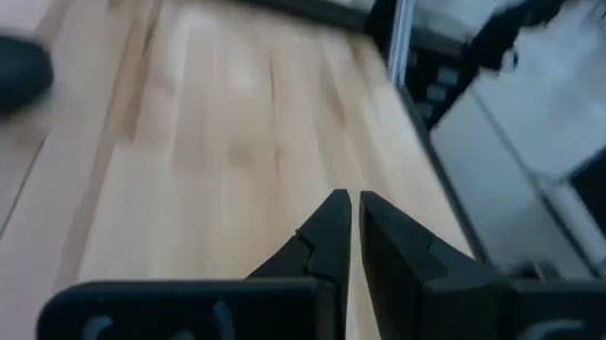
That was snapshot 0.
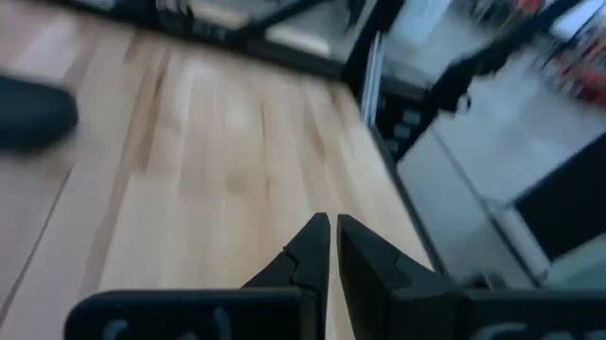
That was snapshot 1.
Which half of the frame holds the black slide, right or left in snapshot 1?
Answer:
left
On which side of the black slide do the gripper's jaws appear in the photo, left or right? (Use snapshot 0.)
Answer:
right
